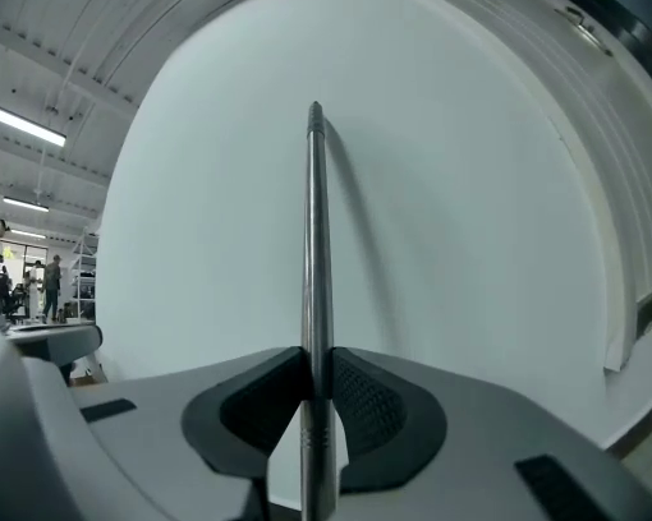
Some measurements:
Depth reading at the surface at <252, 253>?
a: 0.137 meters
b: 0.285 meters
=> b
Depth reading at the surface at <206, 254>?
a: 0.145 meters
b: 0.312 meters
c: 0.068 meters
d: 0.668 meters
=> b
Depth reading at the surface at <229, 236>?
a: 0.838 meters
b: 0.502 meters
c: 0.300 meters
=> c
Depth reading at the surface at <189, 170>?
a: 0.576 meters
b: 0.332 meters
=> b
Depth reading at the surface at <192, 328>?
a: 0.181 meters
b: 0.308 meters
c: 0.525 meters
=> b
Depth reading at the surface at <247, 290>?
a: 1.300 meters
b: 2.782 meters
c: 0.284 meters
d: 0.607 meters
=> c
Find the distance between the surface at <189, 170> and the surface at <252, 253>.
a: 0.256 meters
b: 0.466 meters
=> a
